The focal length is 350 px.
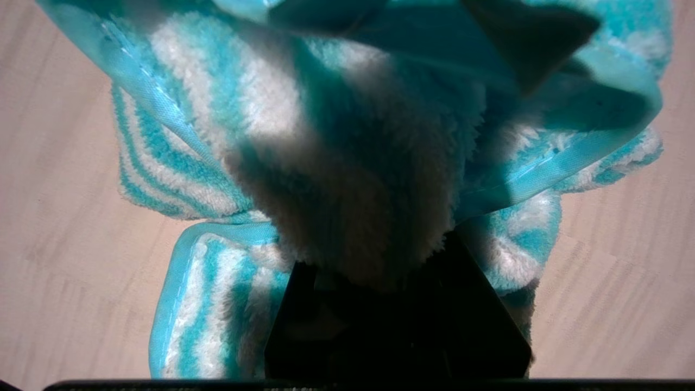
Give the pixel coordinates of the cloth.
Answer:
(347,162)

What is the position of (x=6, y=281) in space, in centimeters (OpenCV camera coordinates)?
(-15.3, 3.8, 15.4)

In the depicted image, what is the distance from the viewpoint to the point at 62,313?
152 millimetres

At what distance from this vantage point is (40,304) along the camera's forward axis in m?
0.153

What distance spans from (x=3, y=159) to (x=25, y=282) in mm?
55

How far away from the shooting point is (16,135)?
0.151m

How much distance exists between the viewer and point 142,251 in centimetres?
14.7

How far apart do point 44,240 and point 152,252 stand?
5.1cm

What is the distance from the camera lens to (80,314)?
0.495ft

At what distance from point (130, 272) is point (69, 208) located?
3.9 cm

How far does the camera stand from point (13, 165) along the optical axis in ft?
0.497

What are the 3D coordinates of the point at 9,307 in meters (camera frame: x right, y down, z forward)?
(-0.152, 0.049, 0.154)

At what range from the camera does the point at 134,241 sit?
0.147 m

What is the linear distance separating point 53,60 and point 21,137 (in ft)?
0.120

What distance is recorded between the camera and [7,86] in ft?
0.493
